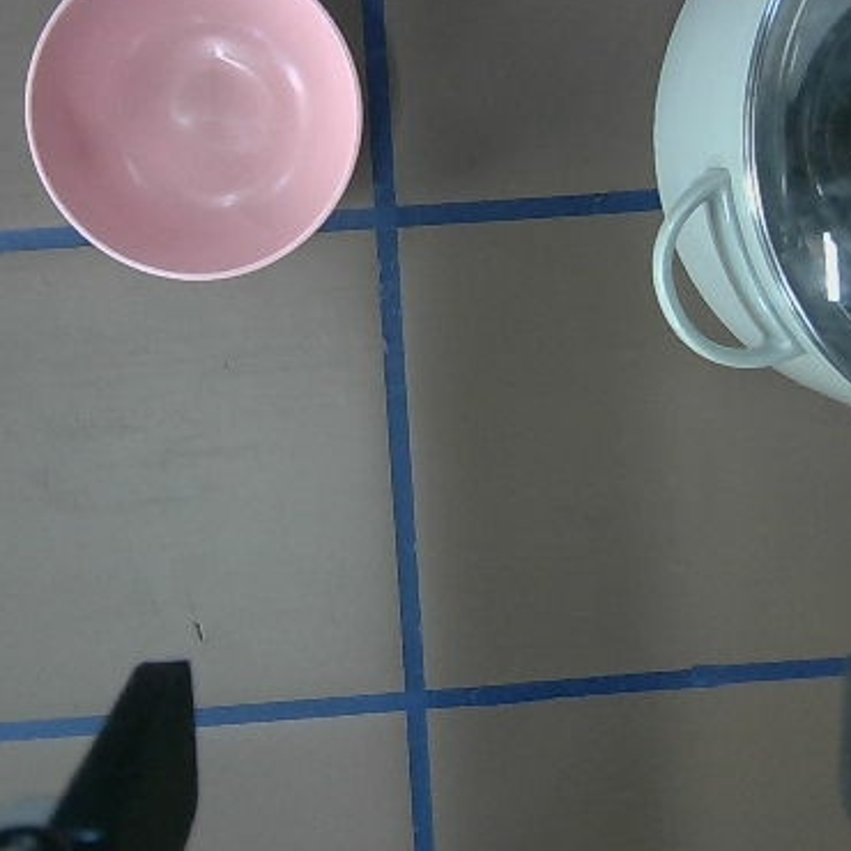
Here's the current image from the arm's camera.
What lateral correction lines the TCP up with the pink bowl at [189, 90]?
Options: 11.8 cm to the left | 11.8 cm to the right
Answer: 11.8 cm to the left
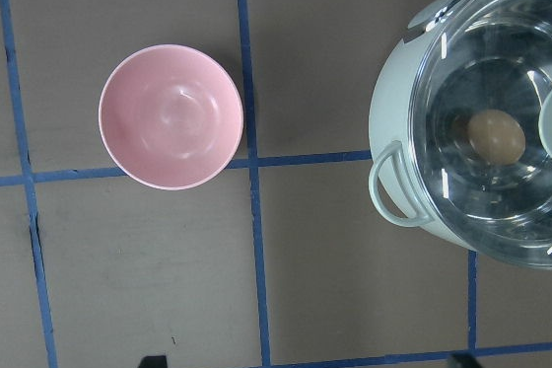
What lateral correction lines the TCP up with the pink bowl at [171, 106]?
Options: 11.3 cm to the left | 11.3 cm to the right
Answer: 11.3 cm to the left
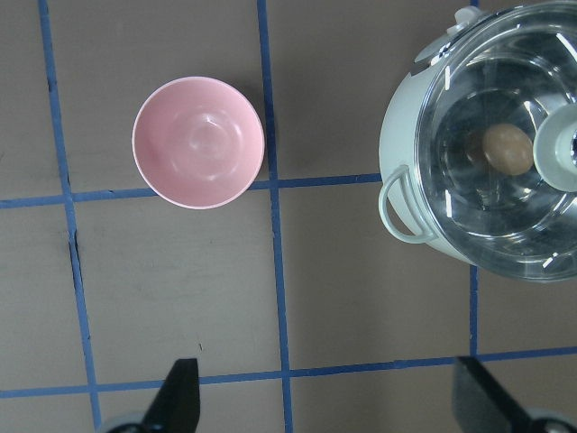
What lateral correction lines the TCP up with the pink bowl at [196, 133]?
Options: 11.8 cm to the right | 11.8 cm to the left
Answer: 11.8 cm to the left
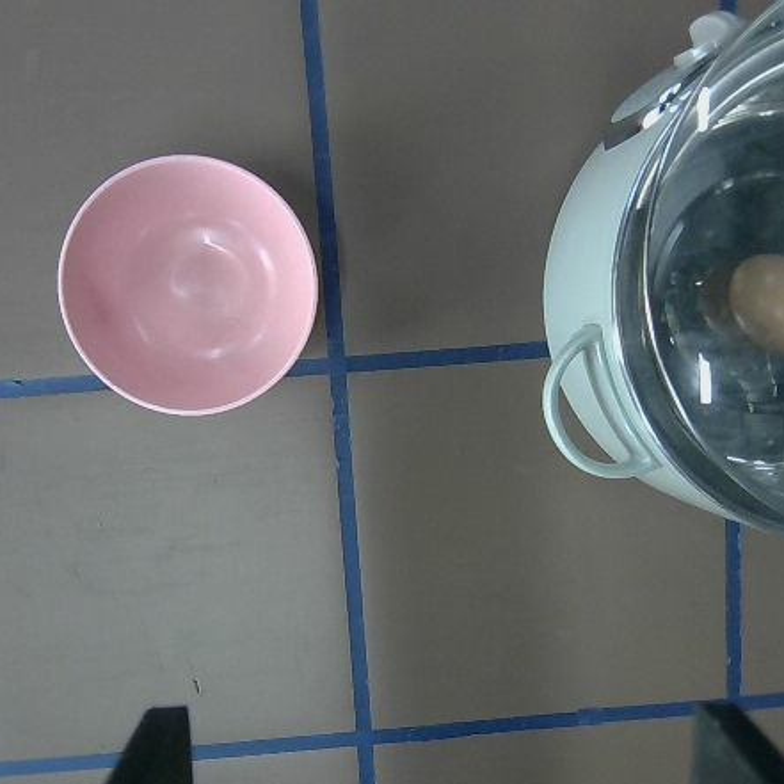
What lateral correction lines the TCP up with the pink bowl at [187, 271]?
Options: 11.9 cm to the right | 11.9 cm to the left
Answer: 11.9 cm to the left
